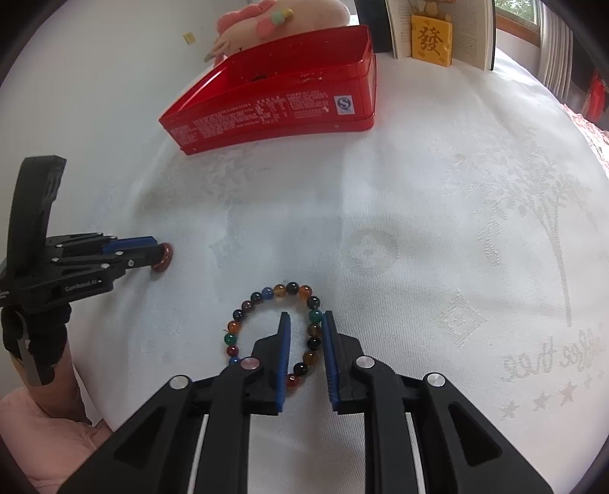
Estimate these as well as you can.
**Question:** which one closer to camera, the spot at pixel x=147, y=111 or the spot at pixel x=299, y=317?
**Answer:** the spot at pixel x=299, y=317

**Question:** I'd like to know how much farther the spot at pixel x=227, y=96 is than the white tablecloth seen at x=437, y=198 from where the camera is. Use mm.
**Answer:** 38 millimeters

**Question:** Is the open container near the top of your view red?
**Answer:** Yes, the open container is red.

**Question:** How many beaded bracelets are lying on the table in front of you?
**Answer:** There is one beaded bracelet on the table.

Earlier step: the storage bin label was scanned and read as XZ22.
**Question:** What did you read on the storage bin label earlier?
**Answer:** The storage bin label read XZ22.

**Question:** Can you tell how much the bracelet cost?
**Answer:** I can't tell the bracelet's price from this photo.

